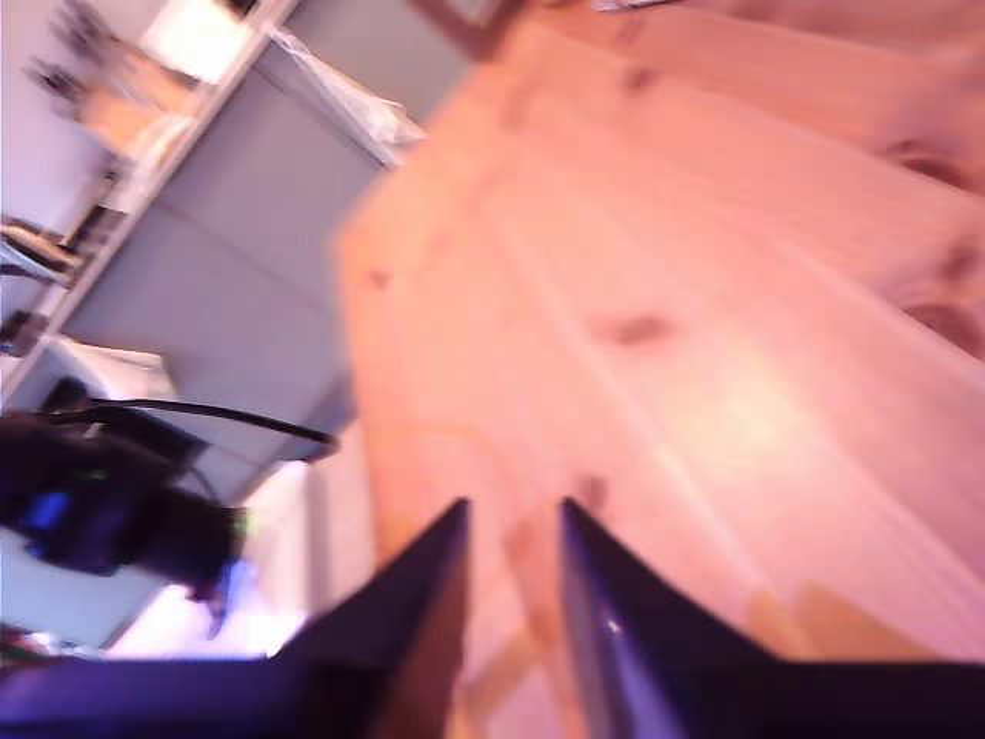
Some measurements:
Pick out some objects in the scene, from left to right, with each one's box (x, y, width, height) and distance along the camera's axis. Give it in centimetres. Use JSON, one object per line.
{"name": "wooden knife block", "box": [78, 49, 122, 108], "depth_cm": 221.6}
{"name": "clear plastic bag", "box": [268, 28, 158, 138], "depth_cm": 194.8}

